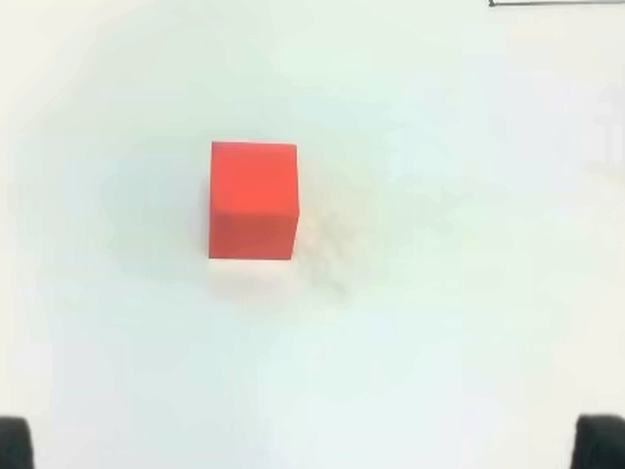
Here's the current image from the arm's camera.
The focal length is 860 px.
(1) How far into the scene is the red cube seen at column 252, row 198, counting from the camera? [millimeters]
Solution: 339
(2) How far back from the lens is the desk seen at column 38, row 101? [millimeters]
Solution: 403
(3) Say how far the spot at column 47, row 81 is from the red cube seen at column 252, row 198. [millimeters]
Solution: 138
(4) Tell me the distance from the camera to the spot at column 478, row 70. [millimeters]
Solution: 447
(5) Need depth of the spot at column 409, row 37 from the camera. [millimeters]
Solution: 454
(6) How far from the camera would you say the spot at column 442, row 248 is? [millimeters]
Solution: 385
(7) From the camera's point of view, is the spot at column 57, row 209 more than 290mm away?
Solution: Yes
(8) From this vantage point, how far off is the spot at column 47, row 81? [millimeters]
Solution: 410
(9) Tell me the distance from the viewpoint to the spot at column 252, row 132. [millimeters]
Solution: 408
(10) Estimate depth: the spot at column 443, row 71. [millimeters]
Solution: 444
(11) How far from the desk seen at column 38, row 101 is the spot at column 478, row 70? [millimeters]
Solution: 220
